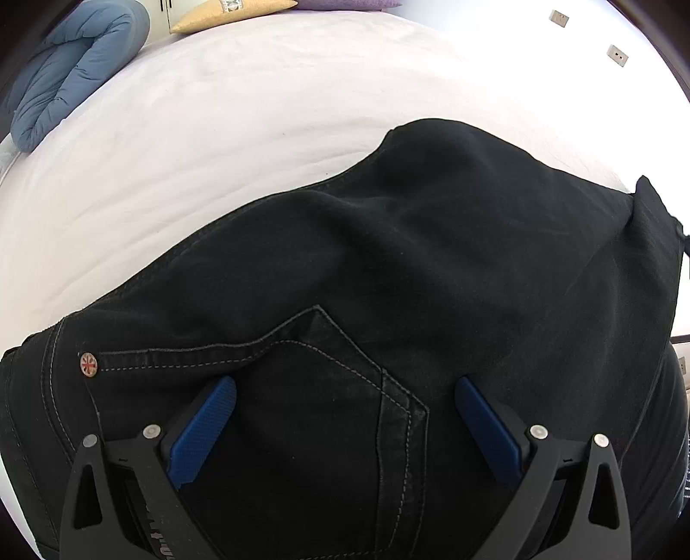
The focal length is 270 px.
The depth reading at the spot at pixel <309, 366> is 116 mm.
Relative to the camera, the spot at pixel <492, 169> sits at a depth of 153 mm.
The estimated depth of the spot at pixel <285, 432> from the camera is 105 mm.
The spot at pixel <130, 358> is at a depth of 96 mm.
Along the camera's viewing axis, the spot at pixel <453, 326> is 118 mm out.
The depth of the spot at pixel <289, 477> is 96 mm.
